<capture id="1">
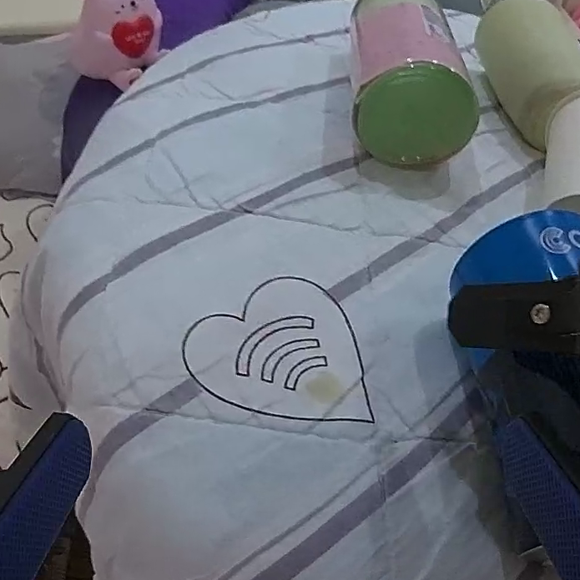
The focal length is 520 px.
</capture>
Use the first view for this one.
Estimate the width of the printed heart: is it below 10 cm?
yes

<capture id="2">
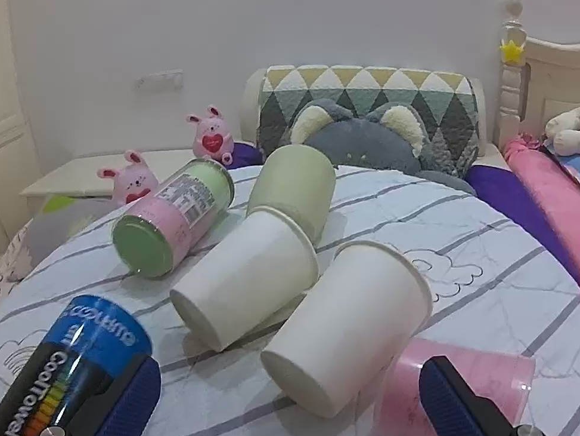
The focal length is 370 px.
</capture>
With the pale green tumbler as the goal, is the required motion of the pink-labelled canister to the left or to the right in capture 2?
right

